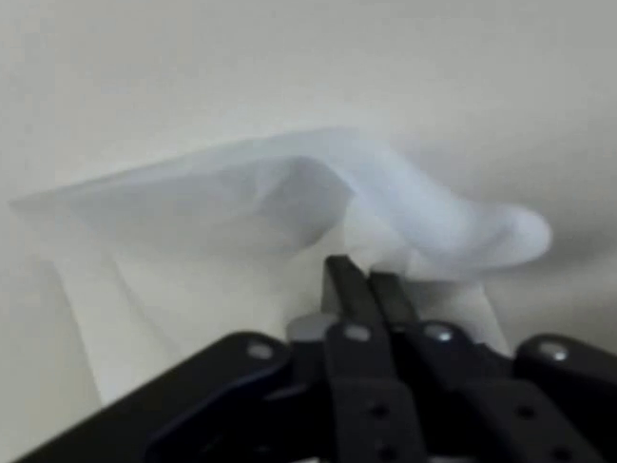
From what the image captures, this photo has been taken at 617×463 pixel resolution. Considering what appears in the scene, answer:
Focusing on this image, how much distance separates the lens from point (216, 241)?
0.567ft

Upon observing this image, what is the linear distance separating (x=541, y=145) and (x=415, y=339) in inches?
2.48

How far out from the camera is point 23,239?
17.7 cm

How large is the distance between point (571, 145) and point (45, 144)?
0.412 feet

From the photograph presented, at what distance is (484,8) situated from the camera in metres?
0.159

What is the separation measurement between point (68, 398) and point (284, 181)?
88mm

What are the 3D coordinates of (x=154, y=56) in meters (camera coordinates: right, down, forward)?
(-0.037, -0.042, 0.164)

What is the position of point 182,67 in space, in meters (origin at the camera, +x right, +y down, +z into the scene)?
(-0.030, -0.039, 0.164)

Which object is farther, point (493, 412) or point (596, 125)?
point (596, 125)

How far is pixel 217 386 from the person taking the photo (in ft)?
0.356

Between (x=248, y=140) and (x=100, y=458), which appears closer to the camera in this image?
(x=100, y=458)

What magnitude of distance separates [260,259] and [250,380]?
0.215 feet

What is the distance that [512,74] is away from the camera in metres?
0.162

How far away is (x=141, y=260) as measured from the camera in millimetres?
178

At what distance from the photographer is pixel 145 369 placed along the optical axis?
18.6 centimetres

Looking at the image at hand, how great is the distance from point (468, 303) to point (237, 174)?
2.54 inches

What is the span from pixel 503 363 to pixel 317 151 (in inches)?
2.53

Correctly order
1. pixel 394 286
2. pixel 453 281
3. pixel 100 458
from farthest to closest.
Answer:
1. pixel 453 281
2. pixel 394 286
3. pixel 100 458

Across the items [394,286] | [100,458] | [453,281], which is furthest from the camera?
[453,281]

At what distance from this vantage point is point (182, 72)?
0.539ft

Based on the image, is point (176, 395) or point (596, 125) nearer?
point (176, 395)

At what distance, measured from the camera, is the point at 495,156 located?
0.548 feet

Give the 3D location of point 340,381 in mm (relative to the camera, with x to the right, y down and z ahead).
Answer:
(5, 23, 106)
